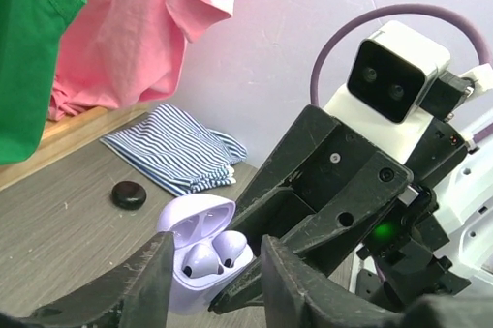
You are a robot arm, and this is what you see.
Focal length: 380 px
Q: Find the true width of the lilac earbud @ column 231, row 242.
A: My estimate is 1.3 cm.
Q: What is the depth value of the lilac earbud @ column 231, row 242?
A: 16.8 cm from the camera.
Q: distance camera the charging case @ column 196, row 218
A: It's 15.9 cm away.
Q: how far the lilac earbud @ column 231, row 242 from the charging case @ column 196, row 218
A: They're about 2.1 cm apart.
